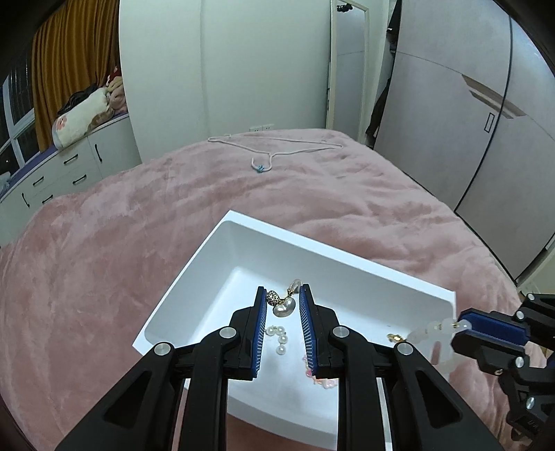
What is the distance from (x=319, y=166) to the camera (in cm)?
48.8

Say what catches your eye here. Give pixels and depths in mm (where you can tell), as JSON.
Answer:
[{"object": "wardrobe", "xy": [468, 139]}, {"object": "white rectangular tray", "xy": [194, 267], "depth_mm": 208}, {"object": "white hanger", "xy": [274, 147]}]

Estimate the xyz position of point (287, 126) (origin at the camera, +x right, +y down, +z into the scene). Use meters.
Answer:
(0.052, -0.739, 1.253)

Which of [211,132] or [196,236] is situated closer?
[196,236]

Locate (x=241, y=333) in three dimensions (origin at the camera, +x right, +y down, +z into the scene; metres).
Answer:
(-0.016, 0.040, 0.082)

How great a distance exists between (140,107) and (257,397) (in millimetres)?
1128

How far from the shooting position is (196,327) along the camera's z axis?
24.4cm

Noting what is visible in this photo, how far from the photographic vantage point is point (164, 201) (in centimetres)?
38.4

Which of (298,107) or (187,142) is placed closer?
(187,142)

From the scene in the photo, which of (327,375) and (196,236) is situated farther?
(196,236)

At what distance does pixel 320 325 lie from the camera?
0.086 m

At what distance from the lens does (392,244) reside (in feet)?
1.104

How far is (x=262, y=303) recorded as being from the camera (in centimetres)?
10.6

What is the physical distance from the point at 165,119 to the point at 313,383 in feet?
3.730

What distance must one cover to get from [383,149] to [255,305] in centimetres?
189.7

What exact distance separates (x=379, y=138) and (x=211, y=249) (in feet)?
6.049

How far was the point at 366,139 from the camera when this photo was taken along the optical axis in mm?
1656

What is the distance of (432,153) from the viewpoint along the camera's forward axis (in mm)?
1156
